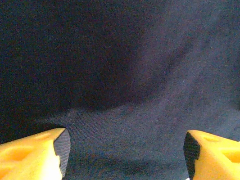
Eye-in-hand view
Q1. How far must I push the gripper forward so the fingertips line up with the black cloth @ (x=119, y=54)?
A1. 2.9 cm.

